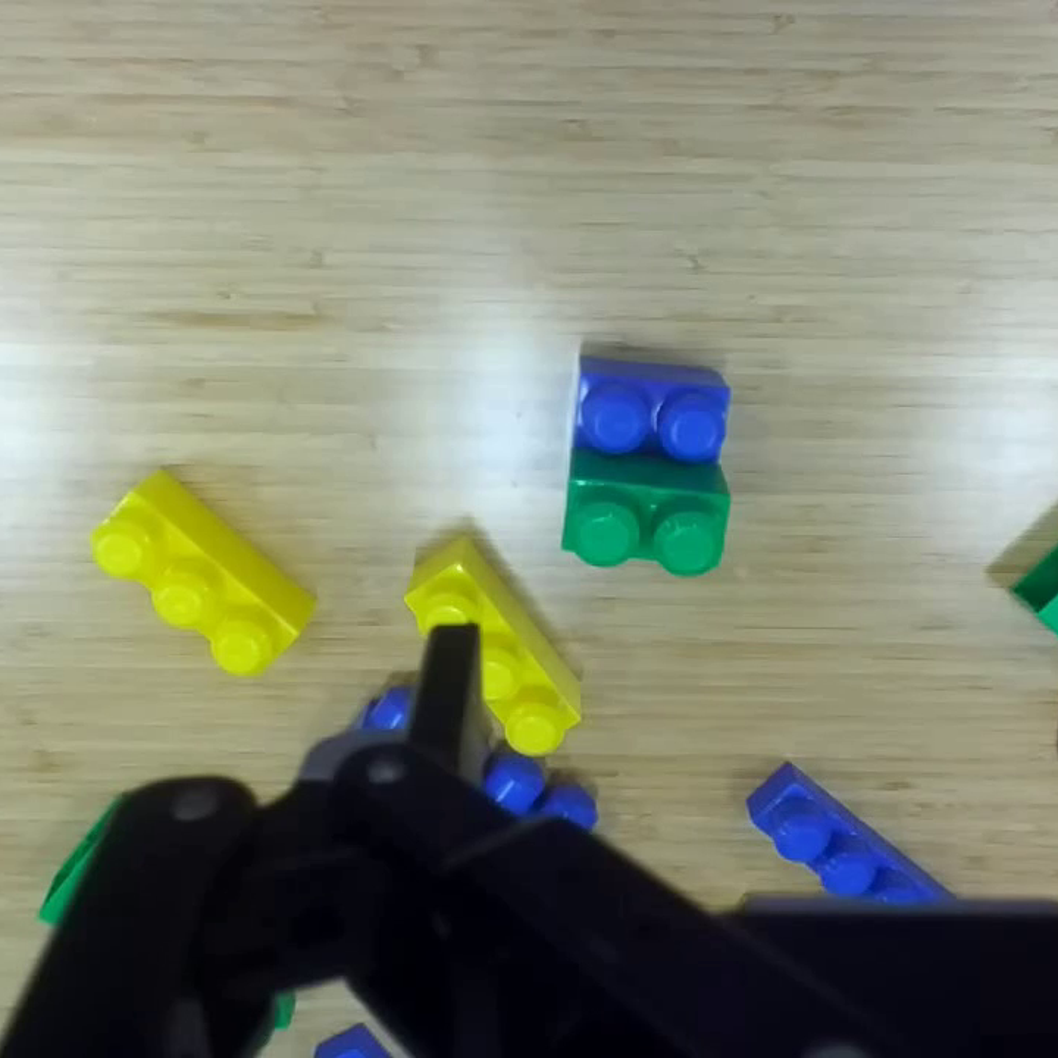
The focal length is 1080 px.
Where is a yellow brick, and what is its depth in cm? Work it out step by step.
Pixel: (165, 545)
Edges: (117, 506), (285, 648)
Apparent span = √((285 - 117)² + (648 - 506)²) = 220 px
Physical span ≈ 9.3 cm
Distance = focal length × physical span / apparent span = 1080 × 9.3 / 220 = 45.7 cm
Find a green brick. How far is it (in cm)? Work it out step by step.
Pixel: (648, 504)
Edges: (567, 503), (726, 523)
Apparent span = √((726 - 567)² + (523 - 503)²) = 160 px
Physical span ≈ 6.0 cm
Distance = focal length × physical span / apparent span = 1080 × 6.0 / 160 = 40.5 cm
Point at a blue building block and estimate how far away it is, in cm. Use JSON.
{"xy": [825, 839], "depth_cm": 52.1}
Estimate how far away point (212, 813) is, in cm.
10.5
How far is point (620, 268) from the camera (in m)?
0.464
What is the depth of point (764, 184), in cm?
45.4
